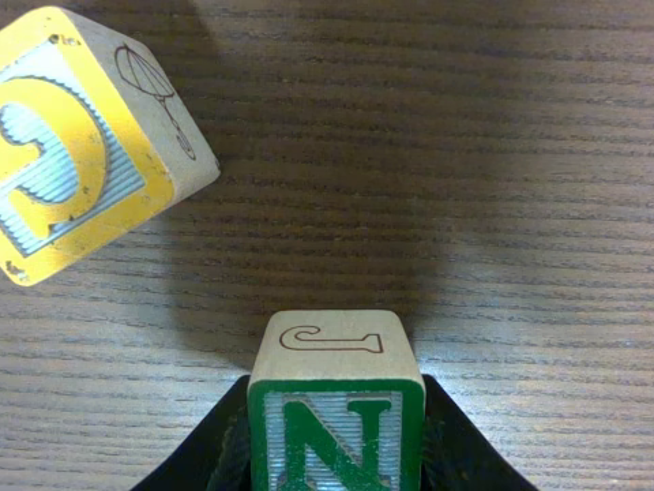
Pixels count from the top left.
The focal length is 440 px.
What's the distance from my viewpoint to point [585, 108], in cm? about 9.1 cm
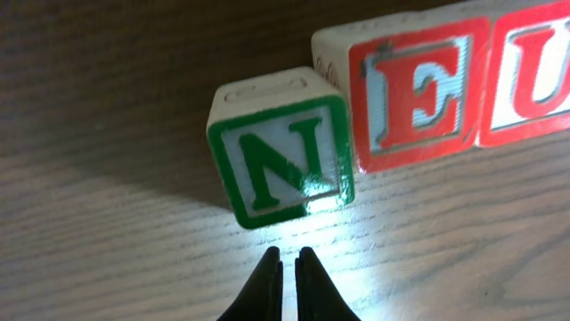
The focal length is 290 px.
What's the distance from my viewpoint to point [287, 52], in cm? about 8.1 cm
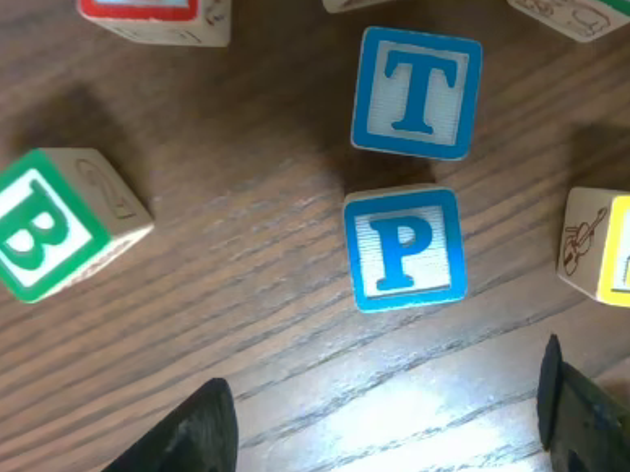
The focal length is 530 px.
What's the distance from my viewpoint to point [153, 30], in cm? about 14.1 cm
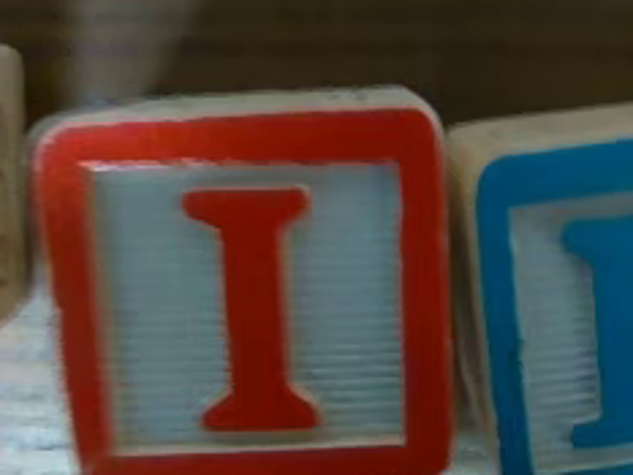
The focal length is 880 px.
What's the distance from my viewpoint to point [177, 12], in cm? about 9.3 cm
